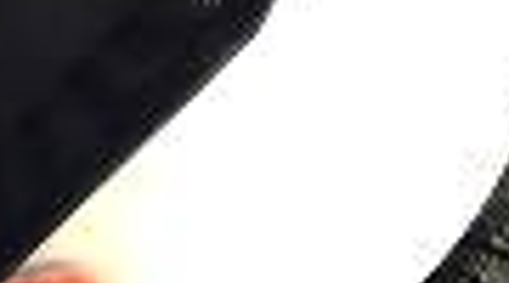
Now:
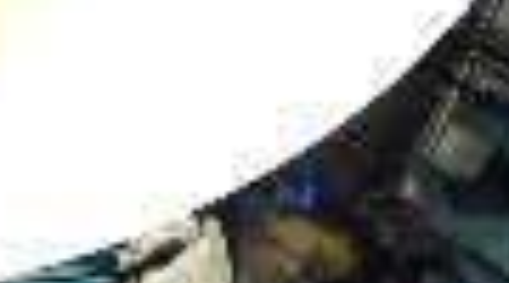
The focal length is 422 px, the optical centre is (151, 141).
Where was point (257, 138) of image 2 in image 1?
out of view
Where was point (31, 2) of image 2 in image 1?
out of view
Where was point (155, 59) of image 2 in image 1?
out of view
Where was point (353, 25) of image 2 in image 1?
out of view
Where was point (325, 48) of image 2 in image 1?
out of view
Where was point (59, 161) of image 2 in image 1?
out of view
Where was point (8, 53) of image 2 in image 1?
out of view
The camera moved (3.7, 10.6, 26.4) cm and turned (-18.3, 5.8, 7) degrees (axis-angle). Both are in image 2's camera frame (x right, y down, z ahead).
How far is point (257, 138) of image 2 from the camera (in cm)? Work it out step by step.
Same point in image 1: out of view, so can't triangulate
Depth by eye ~ 25.3 cm
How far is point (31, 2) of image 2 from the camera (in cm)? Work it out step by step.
Same point in image 1: out of view, so can't triangulate
Depth by eye ~ 15.0 cm
